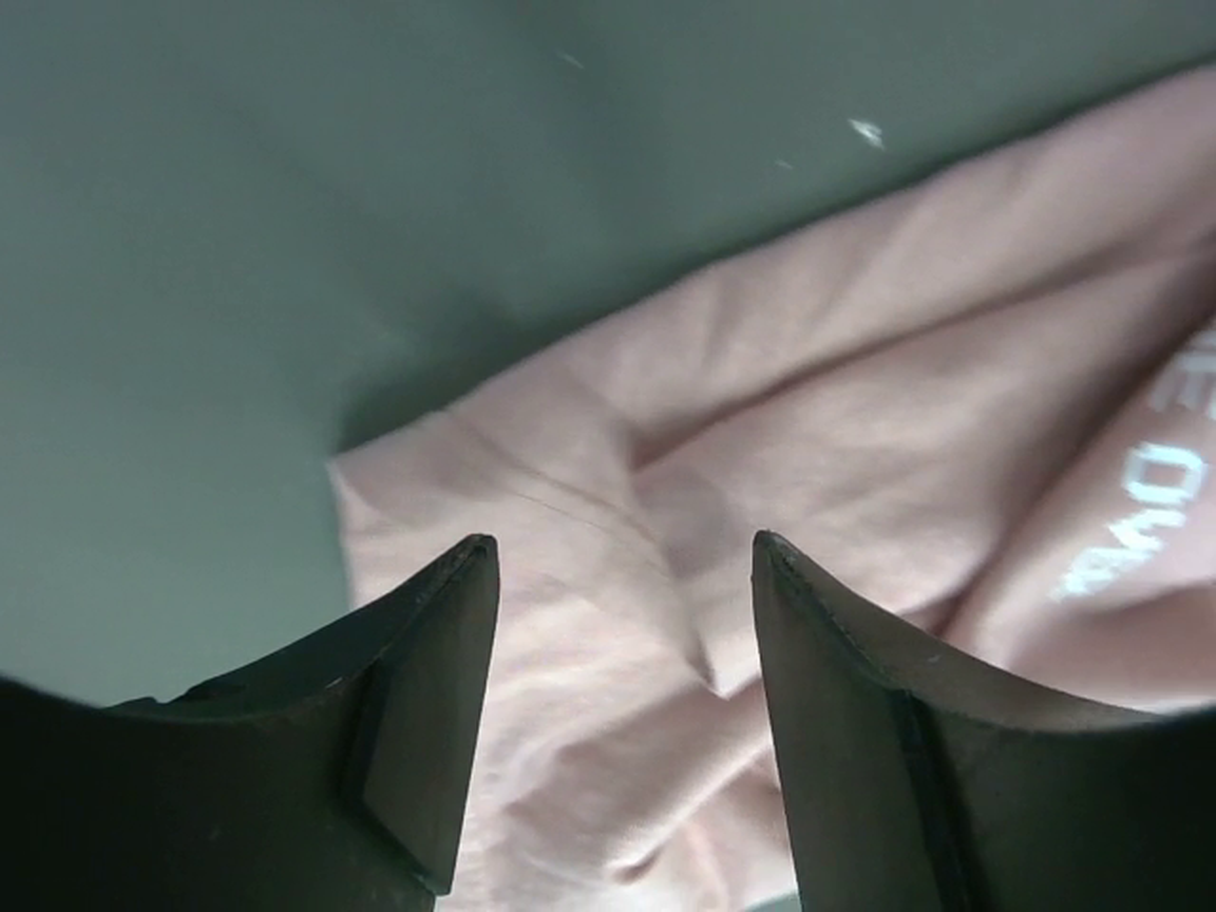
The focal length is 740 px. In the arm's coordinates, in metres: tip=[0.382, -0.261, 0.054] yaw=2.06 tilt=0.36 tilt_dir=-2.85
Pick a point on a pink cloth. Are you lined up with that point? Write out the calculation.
Pink cloth: pixel (952, 384)
Going straight down, the gripper lands at: (615, 485)
Error right in the picture ≈ 0.074 m
Error up in the picture ≈ 0.024 m
Picture right, in the arm's axes = (cos(yaw), sin(yaw)) = (cos(2.06), sin(2.06)) = (-0.470, 0.883)
Picture up, in the arm's axes = (-sin(yaw), cos(yaw)) = (-0.883, -0.470)
Move = error right × picture right + error up × picture up = 0.074 × (-0.470, 0.883) + 0.024 × (-0.883, -0.470) = (-0.056, 0.054) m
Target = tip + move = (0.382, -0.261) + (-0.056, 0.054) = (0.326, -0.207) m
Length of the move = √((-0.056)² + 0.054²) = 0.078 m
Lined up (within 0.02 m)? 0.078 ≥ 0.02, so no
